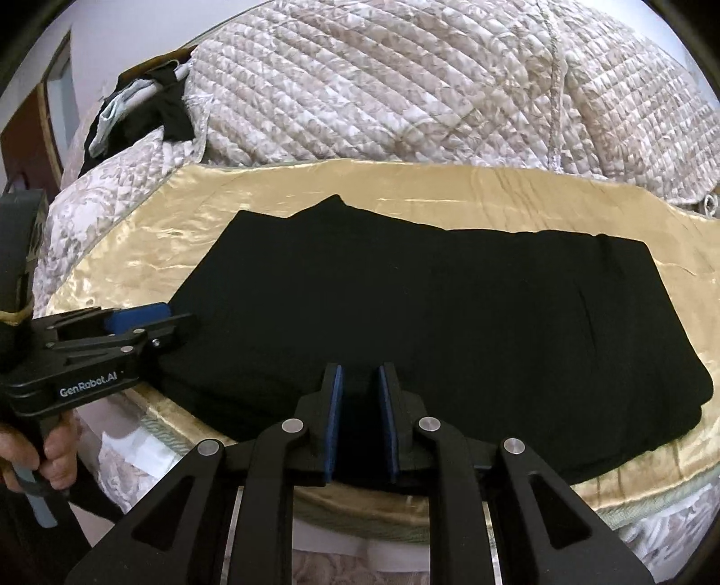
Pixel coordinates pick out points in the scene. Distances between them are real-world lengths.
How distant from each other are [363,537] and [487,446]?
0.224ft

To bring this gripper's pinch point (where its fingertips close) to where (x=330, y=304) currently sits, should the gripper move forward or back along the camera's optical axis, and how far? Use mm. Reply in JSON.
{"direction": "forward", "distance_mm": 35}

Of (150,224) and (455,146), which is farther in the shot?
(455,146)

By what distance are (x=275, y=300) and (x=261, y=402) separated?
7.2 centimetres

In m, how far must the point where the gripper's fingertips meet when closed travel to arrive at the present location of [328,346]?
0.025

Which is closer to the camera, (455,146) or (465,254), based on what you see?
(465,254)

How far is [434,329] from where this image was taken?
0.140 metres

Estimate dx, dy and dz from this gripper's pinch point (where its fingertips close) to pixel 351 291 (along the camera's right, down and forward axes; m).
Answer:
(-0.005, -0.043, 0.040)

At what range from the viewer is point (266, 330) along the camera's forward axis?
155 mm

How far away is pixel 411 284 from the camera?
0.166 m

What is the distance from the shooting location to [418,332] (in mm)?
140

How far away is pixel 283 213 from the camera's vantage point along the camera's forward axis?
0.312m

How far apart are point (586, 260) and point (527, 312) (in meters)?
0.079

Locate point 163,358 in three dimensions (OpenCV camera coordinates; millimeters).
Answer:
(-122, 36, 140)

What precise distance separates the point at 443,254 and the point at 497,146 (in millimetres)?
383

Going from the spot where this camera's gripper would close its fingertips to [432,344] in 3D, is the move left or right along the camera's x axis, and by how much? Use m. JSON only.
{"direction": "right", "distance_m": 0.036}

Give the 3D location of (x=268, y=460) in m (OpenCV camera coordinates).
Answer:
(-0.023, 0.041, 0.060)

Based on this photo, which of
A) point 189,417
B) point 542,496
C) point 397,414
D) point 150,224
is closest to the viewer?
point 542,496

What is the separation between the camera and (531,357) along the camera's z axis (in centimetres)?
11.2

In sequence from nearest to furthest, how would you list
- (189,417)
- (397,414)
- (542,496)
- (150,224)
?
(542,496), (397,414), (189,417), (150,224)

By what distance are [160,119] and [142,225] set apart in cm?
32.0

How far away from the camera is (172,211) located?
0.393 meters

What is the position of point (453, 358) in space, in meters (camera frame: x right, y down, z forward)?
(0.045, 0.027, 0.124)

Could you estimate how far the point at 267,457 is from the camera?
0.201ft

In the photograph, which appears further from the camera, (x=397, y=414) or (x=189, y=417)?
(x=189, y=417)

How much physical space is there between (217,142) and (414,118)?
433 mm

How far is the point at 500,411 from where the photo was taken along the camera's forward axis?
3.94 inches
